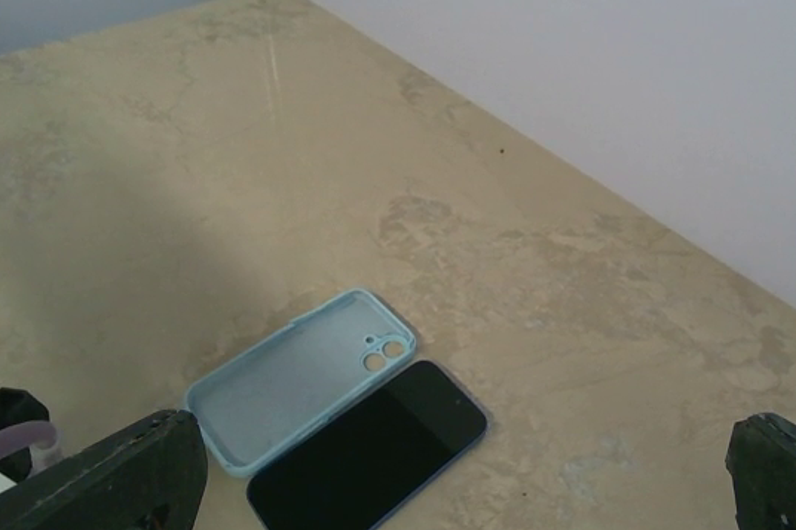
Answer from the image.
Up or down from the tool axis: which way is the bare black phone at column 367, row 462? Down
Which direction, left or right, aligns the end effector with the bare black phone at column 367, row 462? Left
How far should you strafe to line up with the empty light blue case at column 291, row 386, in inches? Left: 4.8 in
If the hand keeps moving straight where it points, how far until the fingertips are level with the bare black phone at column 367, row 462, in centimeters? 19.4 cm
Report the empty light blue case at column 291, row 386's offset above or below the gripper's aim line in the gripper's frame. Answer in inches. Down: 7.5 in
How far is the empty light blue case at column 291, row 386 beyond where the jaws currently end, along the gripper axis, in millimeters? 241 mm
